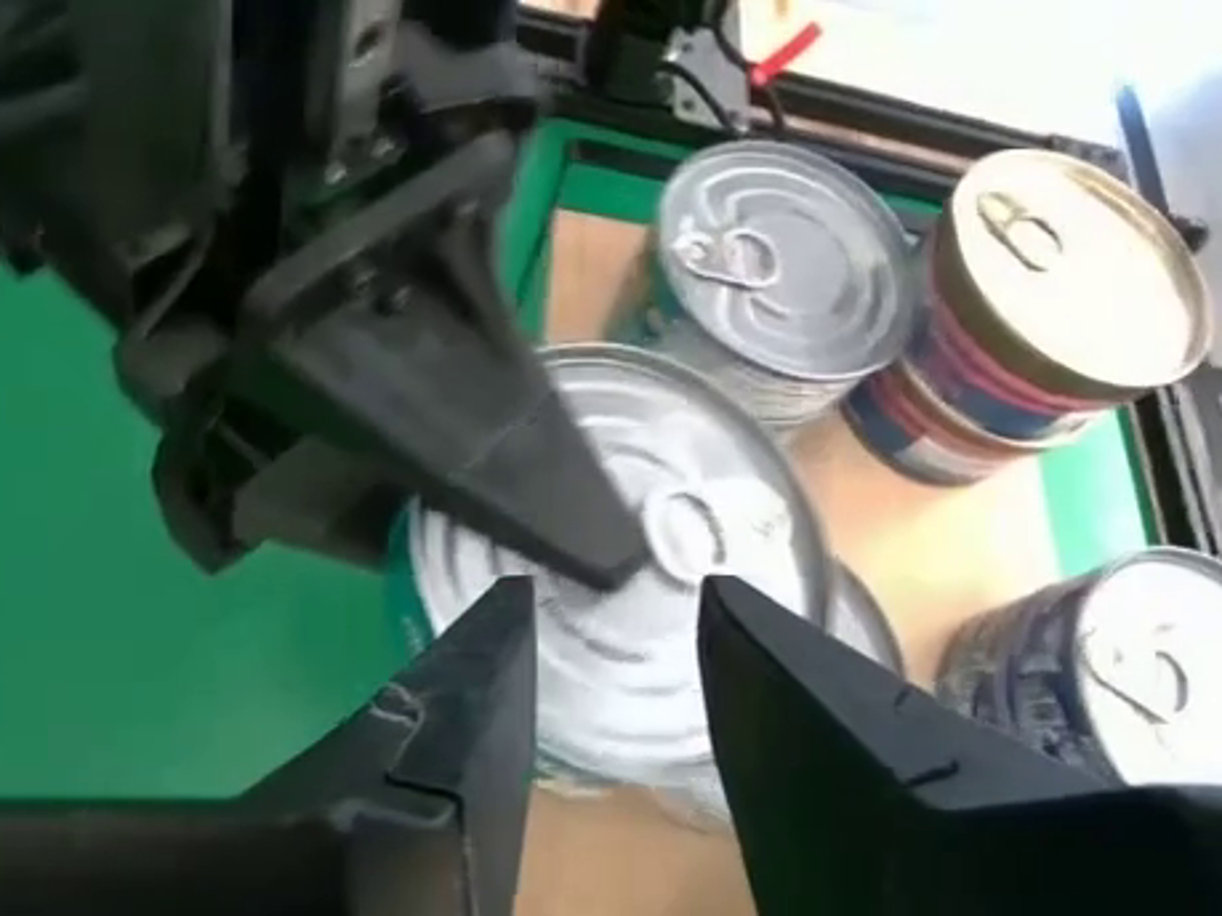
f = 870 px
Input: Can I get the width of the tin seen at (x=1066, y=318) (mm)?
Output: 92
Input: So how far away from us is the silver lid seen at (x=781, y=240) in this picture (mm)?
Output: 265
Input: Is the silver lid seen at (x=781, y=240) more than 200 mm wide, edge to edge?
Output: No.
